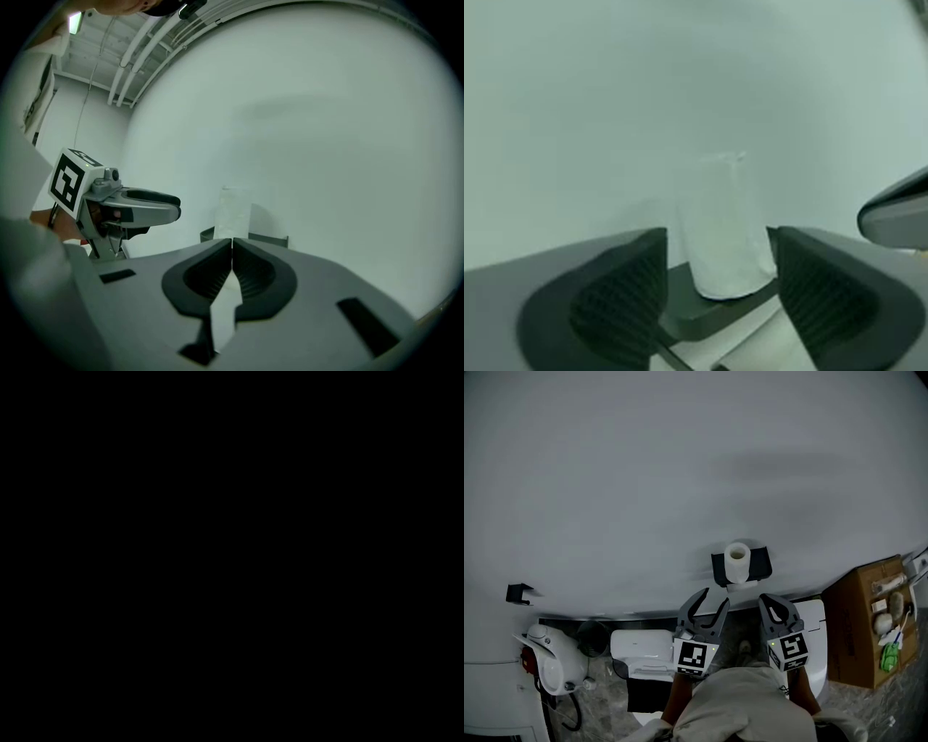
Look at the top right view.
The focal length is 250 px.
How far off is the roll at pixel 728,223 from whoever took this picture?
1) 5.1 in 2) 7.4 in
2
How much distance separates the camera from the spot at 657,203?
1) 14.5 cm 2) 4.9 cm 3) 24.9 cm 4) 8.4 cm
3
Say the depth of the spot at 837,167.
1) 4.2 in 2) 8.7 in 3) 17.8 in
3
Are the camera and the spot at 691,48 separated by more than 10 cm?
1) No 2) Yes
2
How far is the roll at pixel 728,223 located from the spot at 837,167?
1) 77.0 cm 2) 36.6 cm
2
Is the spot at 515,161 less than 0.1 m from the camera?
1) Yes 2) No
2
